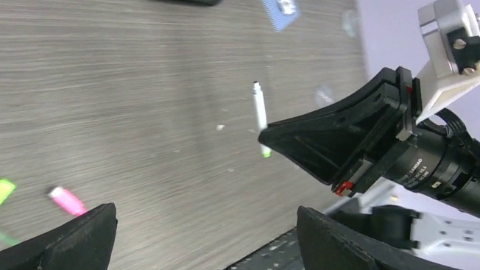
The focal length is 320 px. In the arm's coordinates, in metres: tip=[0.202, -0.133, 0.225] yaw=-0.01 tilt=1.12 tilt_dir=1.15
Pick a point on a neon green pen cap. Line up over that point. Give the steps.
Neon green pen cap: at (3, 187)
Spot straight below the gripper: (71, 203)
Offset right in the picture ≈ -0.060 m
Offset up in the picture ≈ 0.013 m
Picture right, in the arm's axes = (cos(yaw), sin(yaw)) = (cos(-0.01), sin(-0.01)) = (1.000, -0.010)
Picture up, in the arm's axes = (-sin(yaw), cos(yaw)) = (0.010, 1.000)
Move = offset right · picture right + offset up · picture up = -0.060 · (1.000, -0.010) + 0.013 · (0.010, 1.000) = (-0.060, 0.014) m
New position = tip + move = (0.202, -0.133) + (-0.060, 0.014) = (0.142, -0.119) m
Length of the move = √((-0.060)² + 0.014²) = 0.062 m
Already lined up (within 0.02 m)? 0.062 ≥ 0.02, so no
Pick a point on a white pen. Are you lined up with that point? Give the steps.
White pen: at (261, 117)
Spot straight below the gripper: (71, 203)
Offset right in the picture ≈ 0.132 m
Offset up in the picture ≈ 0.080 m
Picture right, in the arm's axes = (cos(yaw), sin(yaw)) = (cos(-0.01), sin(-0.01)) = (1.000, -0.010)
Picture up, in the arm's axes = (-sin(yaw), cos(yaw)) = (0.010, 1.000)
Move = offset right · picture right + offset up · picture up = 0.132 · (1.000, -0.010) + 0.080 · (0.010, 1.000) = (0.133, 0.079) m
New position = tip + move = (0.202, -0.133) + (0.133, 0.079) = (0.335, -0.054) m
Length of the move = √(0.133² + 0.079²) = 0.155 m
Lined up (within 0.02 m)? 0.155 ≥ 0.02, so no
